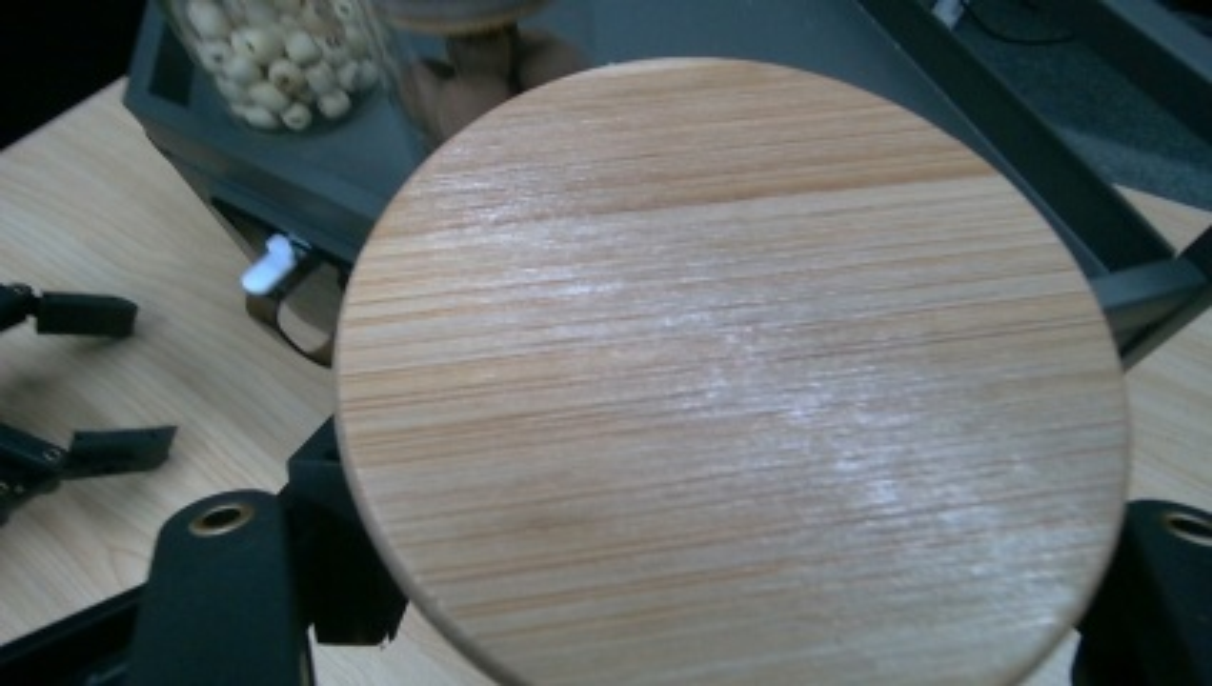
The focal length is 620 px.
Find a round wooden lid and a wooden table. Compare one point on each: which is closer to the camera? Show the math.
Round wooden lid: at (736, 375), depth ≈ 6.5 cm
Wooden table: at (155, 287), depth ≈ 35.7 cm
Depths: 6.5 < 35.7
Closer: round wooden lid
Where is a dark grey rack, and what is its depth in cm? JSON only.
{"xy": [215, 158], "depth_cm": 21.9}
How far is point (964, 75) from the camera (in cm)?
22.7
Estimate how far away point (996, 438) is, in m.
0.063
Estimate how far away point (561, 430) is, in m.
0.063
